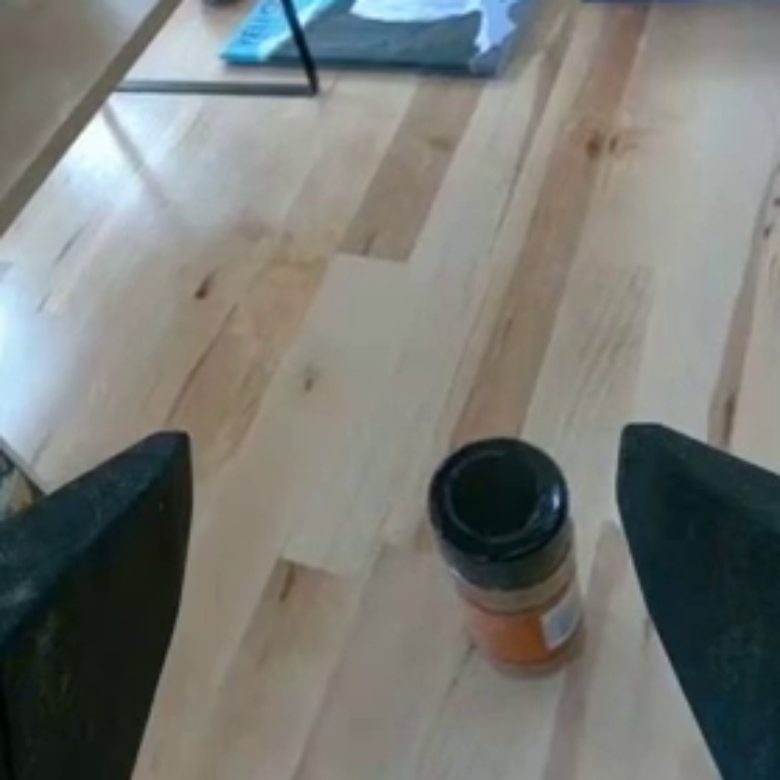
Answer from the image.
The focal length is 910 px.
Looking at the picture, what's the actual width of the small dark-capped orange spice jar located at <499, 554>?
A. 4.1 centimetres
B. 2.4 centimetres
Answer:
A
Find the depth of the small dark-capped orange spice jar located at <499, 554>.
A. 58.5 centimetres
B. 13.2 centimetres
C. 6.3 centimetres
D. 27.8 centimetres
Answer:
D
